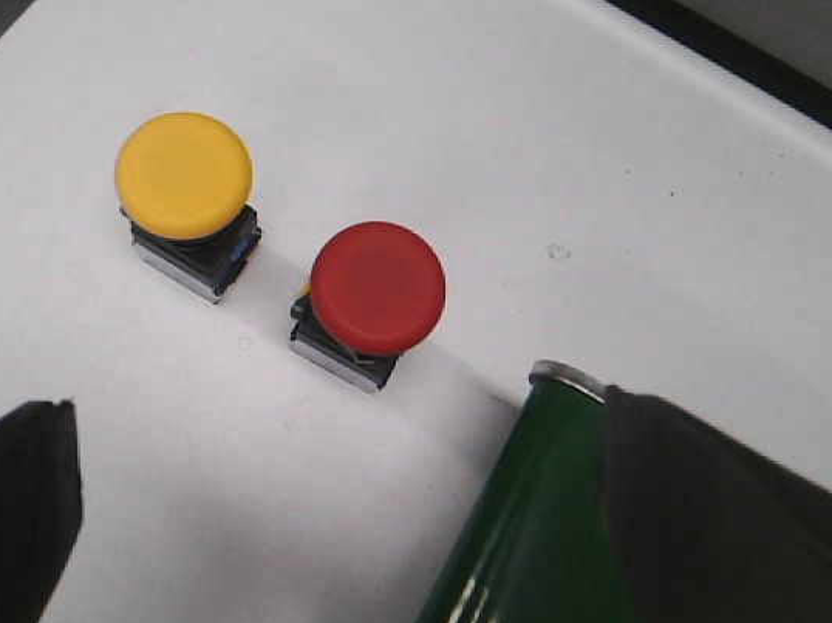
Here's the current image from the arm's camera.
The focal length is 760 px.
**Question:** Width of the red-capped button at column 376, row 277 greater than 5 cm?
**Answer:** nope

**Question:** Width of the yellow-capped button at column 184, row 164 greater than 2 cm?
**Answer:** yep

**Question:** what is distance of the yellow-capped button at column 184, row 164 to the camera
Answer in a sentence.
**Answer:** The distance between the camera and the yellow-capped button at column 184, row 164 comes out to 21.7 cm.

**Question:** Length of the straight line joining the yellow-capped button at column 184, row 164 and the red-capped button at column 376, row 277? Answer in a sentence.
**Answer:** Taking depth into account, the yellow-capped button at column 184, row 164 and the red-capped button at column 376, row 277 are 6.3 cm apart.

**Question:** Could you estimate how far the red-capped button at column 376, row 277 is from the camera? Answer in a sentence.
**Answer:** The depth of the red-capped button at column 376, row 277 is 21.3 cm.

